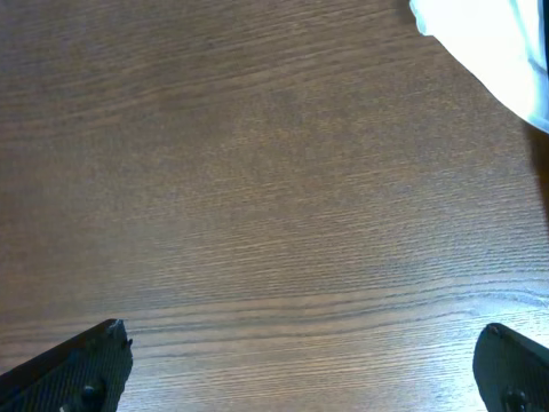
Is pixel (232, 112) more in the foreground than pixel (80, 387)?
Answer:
no
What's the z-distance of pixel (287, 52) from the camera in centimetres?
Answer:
24.6 cm
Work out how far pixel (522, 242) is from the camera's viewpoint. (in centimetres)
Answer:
22.8 cm
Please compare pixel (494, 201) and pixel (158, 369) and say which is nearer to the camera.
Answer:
pixel (494, 201)
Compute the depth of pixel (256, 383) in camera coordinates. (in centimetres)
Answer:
26.8 cm
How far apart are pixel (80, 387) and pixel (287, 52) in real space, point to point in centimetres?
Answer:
22.3 cm
